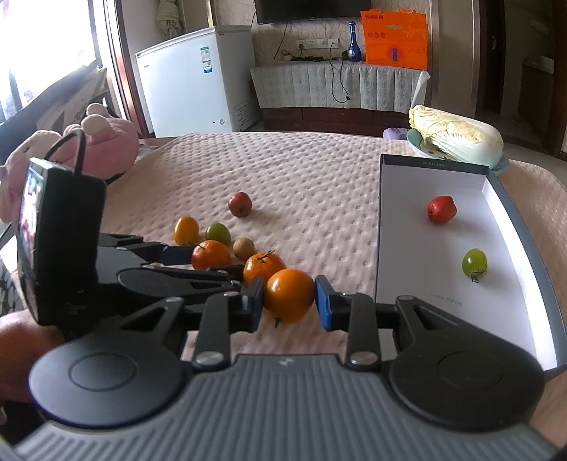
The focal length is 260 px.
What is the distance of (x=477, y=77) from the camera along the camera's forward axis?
141.9cm

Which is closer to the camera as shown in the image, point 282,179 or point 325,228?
point 325,228

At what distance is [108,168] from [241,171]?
28.6 cm

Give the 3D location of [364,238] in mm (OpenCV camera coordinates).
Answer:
(86, 23, 287)

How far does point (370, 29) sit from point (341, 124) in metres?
0.710

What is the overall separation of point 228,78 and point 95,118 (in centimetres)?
147.5

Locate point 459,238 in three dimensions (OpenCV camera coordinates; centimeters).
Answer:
(20.1, 2.4, 26.0)

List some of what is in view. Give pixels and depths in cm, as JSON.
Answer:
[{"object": "smooth orange tomato", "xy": [289, 300], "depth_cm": 12.9}]

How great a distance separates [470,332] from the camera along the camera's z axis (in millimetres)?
57

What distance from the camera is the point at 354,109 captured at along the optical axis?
1640mm

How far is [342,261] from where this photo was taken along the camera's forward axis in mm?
264

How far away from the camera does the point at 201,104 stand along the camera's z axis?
1763mm

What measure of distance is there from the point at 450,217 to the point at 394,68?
151.5cm

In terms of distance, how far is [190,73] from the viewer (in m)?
1.617

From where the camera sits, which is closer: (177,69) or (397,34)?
(397,34)

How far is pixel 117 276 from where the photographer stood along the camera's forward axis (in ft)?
0.414

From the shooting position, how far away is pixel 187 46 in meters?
1.477

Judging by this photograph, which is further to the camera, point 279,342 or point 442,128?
point 442,128
